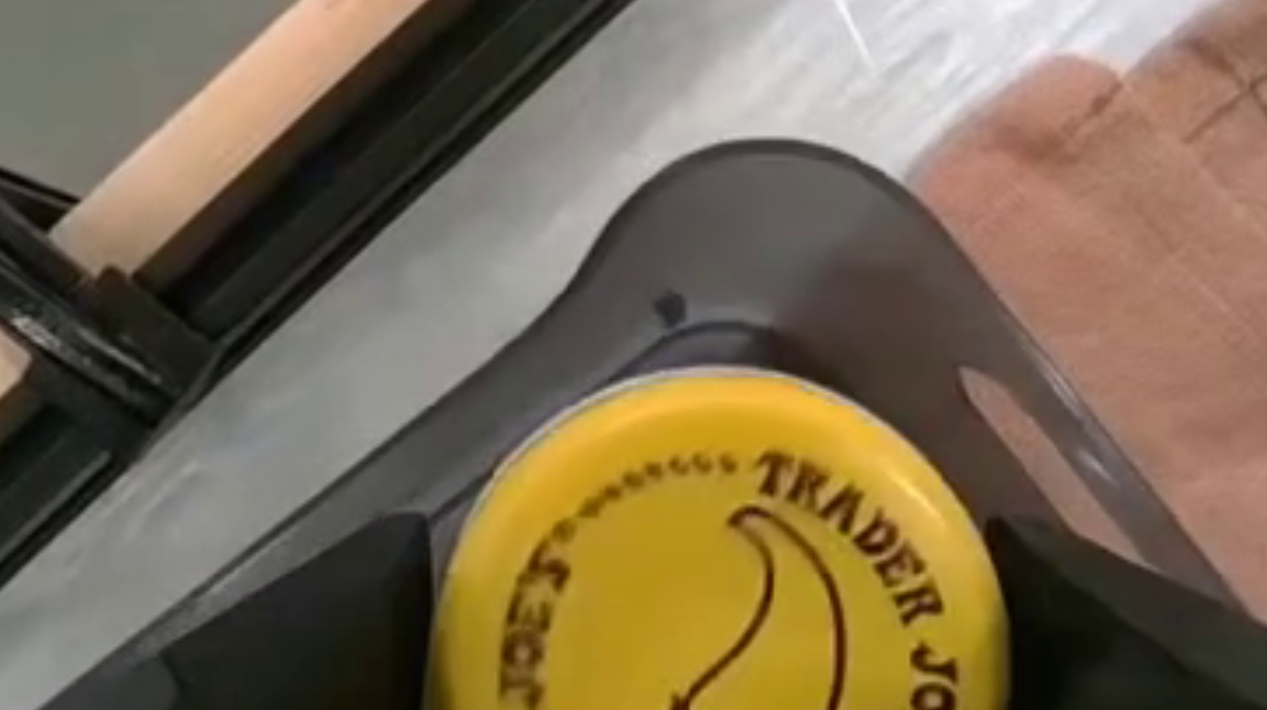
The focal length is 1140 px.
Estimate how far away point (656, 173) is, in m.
0.212
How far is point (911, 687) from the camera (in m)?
0.090
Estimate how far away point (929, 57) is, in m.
0.209
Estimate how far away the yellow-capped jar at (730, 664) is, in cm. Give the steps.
Physical span ~ 4.6 cm
Edges: (432, 664), (1006, 664)
Span in pixels = 1006 - 432 = 574 px
Depth = focal length * physical span / span in pixels = 1140 * 4.6 / 574 = 9.1 cm
